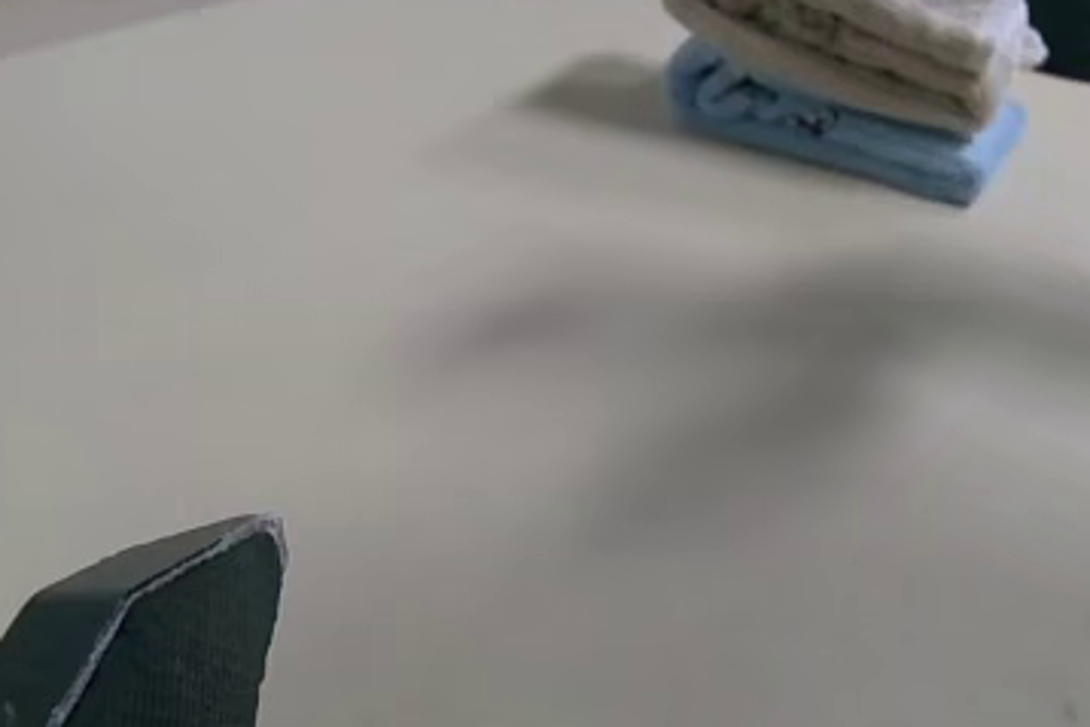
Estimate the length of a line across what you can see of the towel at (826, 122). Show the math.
True size ≈ 15.0 cm
Edges: (670, 91), (1004, 158)
Apparent size = √((1004 − 670)² + (158 − 91)²) = 341 px
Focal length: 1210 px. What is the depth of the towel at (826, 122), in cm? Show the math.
Depth = focal length × true size / apparent size = 1210 × 15.0 / 341 = 53.2 cm
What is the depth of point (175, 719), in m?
0.079
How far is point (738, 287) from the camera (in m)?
0.393
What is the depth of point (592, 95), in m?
0.572
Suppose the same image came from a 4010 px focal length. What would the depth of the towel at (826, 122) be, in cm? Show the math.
Depth = focal length × true size / apparent size = 4010 × 15.0 / 341 = 176.4 cm
